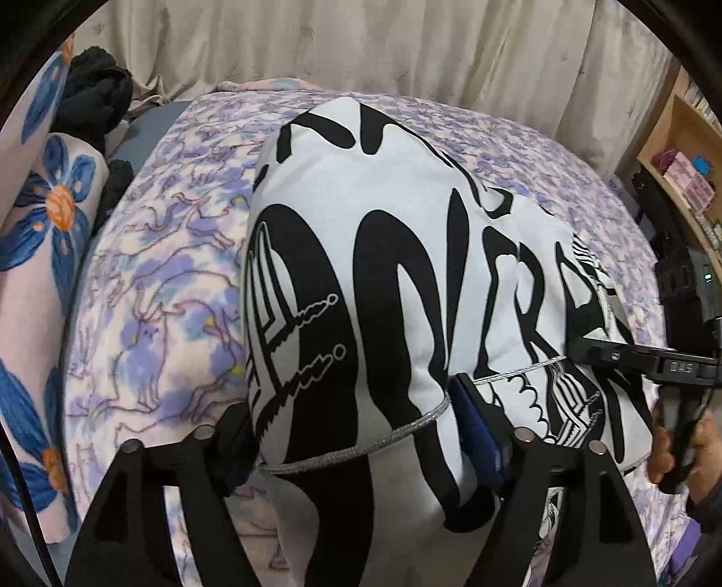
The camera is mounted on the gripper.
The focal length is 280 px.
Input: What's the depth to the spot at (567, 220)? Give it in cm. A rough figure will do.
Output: 47 centimeters
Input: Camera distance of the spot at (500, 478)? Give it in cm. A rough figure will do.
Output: 6 centimeters
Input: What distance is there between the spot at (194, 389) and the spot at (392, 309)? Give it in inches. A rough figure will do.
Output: 9 inches
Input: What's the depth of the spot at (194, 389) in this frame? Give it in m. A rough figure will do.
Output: 0.22 meters
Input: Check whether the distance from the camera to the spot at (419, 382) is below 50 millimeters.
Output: no
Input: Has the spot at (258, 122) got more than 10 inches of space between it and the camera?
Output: yes
